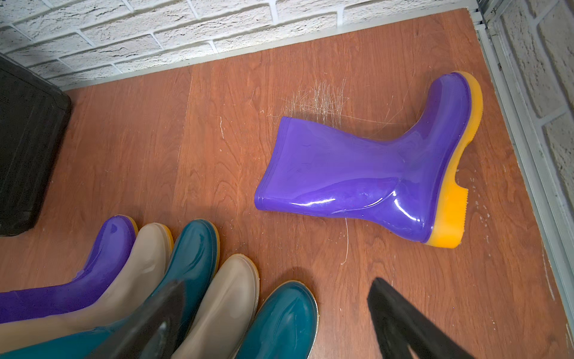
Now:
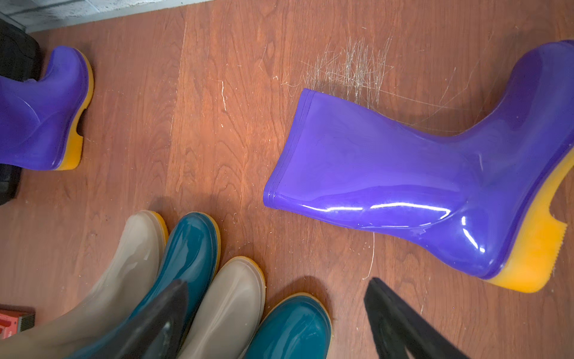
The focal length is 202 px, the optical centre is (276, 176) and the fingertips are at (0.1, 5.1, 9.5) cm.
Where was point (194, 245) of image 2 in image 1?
[197, 247]
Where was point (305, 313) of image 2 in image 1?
[294, 297]
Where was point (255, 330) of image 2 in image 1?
[251, 319]
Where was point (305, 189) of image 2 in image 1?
[288, 190]
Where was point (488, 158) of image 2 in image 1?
[413, 151]
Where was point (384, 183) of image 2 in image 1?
[346, 178]
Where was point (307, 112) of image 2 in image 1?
[285, 133]
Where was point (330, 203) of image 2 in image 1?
[307, 199]
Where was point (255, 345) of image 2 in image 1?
[251, 330]
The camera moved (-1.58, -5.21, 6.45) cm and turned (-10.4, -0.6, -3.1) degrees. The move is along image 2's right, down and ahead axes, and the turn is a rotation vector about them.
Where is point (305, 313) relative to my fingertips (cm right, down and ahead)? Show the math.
Same point in image 1: (294, 297)
Lens distortion: small
Without the rotation = (294, 297) rotated by (10.4, 0.6, 3.1) degrees = (289, 252)
Parallax in y = 252 - 313 = -61 px
Pixels from centre = 252 - 176 = 76 px
Depth = (focal length * move down - pixels from centre * move ahead) / parallax = (202 * (-5.21) - 76 * 6.45) / (-61) = (-1052.42 - 490.2) / (-61) = -1542.62 / (-61) = 25.3 cm
Right of the camera ≈ 3.6 cm
Down from the camera ≈ 16.1 cm
From the fingertips = (right, down, depth) - fingertips = (3.6, 16.1, 25.3) - (0.1, 5.1, 9.5) = (3.5, 11.0, 15.8) cm
Is that point where the fingertips would close? no
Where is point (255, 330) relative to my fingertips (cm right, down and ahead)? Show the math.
Same point in image 1: (251, 319)
Lens distortion: small
Without the rotation = (251, 319) rotated by (10.4, 0.6, 3.1) degrees = (250, 268)
Parallax in y = 268 - 330 = -62 px
Pixels from centre = 268 - 176 = 92 px
Depth = (focal length * move down - pixels from centre * move ahead) / parallax = (202 * (-5.21) - 92 * 6.45) / (-62) = (-1052.42 - 593.4) / (-62) = -1645.82 / (-62) = 26.5 cm
Right of the camera ≈ -2.8 cm
Down from the camera ≈ 18.9 cm
From the fingertips = (right, down, depth) - fingertips = (-2.8, 18.9, 26.5) - (0.1, 5.1, 9.5) = (-2.9, 13.8, 17.0) cm
Is that point where the fingertips would close? no
